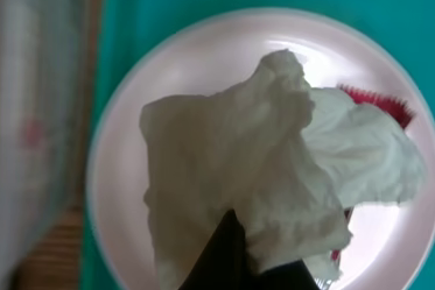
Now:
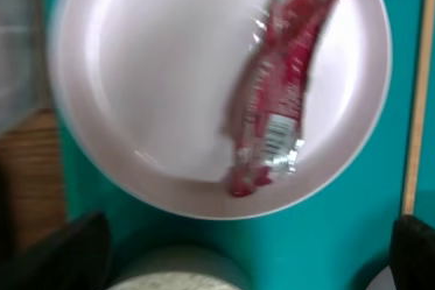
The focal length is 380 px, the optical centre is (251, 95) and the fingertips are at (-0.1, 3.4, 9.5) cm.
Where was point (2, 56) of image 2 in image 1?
[44, 166]
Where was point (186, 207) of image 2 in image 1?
out of view
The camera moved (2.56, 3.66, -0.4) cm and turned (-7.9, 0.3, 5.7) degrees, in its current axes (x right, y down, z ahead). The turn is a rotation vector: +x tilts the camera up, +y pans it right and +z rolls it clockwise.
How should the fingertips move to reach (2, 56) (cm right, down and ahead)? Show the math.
Same point in image 1: (44, 166)
Lens distortion: small
With the camera's turn undone = (44, 166) rotated by (7.9, -0.3, -5.7) degrees = (51, 133)
Shift in y = 133 - 56 = 77 px
Pixels from centre = 133 - 95 = 38 px
Depth = (focal length * move down - pixels from centre * move ahead) / shift = (380 * 3.66 - 38 * (-0.4)) / 77 = (1390.8 - (-15.2)) / 77 = 1406 / 77 = 18.3 cm
Right of the camera = (x - centre x) * depth / focal length = (2 - 251) * 18.3 / 380 = -12.0 cm
Down from the camera = (y - centre y) * depth / focal length = (56 - 95) * 18.3 / 380 = -1.9 cm
Offset = (right, down, depth) - fingertips = (-12.0, -1.9, 18.3) - (-0.1, 3.4, 9.5) = (-11.9, -5.3, 8.8) cm
Would the fingertips close on that exact spot? no
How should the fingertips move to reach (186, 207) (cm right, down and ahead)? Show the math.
Same point in image 1: out of view, so can't triangulate
Estimated depth: about 22.8 cm
Right of the camera = (x - centre x) * depth / focal length = (186 - 251) * 22.8 / 380 = -3.9 cm
Down from the camera = (y - centre y) * depth / focal length = (207 - 95) * 22.8 / 380 = 6.7 cm
Offset = (right, down, depth) - fingertips = (-3.9, 6.7, 22.8) - (-0.1, 3.4, 9.5) = (-3.8, 3.3, 13.3) cm
Would the fingertips close on that exact spot? no
